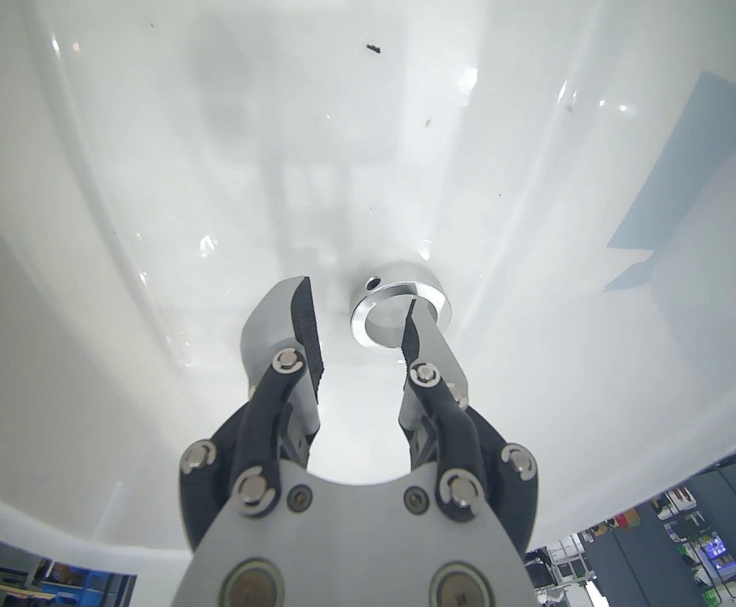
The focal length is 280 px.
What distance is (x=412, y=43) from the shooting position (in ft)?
0.262

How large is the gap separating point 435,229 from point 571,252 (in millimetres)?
76

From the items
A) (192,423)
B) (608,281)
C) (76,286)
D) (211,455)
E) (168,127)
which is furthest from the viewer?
(192,423)

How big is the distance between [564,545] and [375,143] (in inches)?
210.73

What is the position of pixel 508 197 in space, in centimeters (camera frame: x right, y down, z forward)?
(6.3, -4.7, 11.4)

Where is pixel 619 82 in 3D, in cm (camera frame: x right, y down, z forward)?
(9.5, -8.2, 8.8)

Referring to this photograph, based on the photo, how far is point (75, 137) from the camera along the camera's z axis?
0.088 meters

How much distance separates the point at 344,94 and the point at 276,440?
0.106 meters

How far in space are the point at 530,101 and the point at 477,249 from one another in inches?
2.32

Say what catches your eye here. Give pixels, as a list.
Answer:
- silver ring collar (369, 299)

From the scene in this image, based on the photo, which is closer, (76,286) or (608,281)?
(76,286)

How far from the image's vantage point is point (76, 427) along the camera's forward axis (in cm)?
14.1

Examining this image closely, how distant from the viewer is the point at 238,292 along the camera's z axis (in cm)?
13.3

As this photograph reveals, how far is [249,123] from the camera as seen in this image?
9.0 centimetres

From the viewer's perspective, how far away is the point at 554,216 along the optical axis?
121mm

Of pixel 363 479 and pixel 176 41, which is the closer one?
pixel 176 41

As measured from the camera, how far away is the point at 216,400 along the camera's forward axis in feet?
0.626

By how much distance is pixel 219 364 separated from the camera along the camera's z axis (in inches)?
6.51
